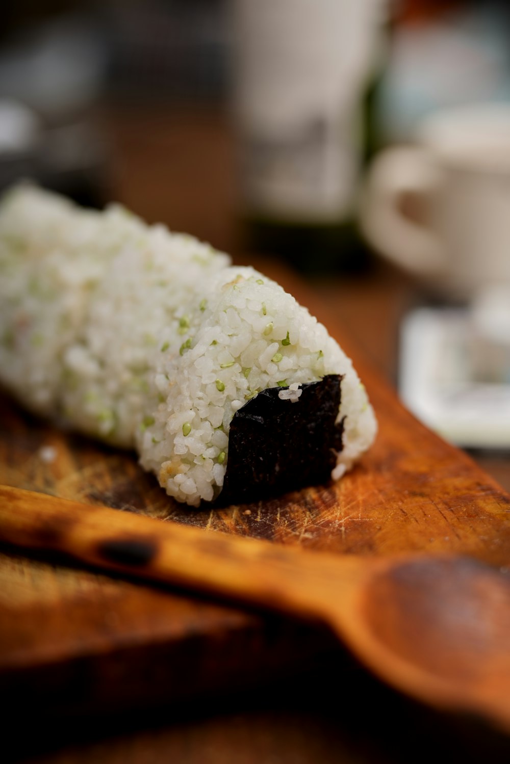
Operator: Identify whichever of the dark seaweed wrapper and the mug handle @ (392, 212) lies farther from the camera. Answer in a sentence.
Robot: In terms of distance to the camera, between the dark seaweed wrapper and the mug handle @ (392, 212) the larger belongs to the mug handle.
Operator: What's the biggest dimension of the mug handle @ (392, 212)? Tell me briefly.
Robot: At its longest, the mug handle @ (392, 212) measures roughly 2.4in.
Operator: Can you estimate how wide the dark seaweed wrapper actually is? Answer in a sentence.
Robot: The real-world width of the dark seaweed wrapper is close to 1.3in.
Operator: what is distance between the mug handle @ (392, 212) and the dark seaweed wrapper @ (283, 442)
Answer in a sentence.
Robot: The mug handle @ (392, 212) and the dark seaweed wrapper @ (283, 442) are 9.7in apart.
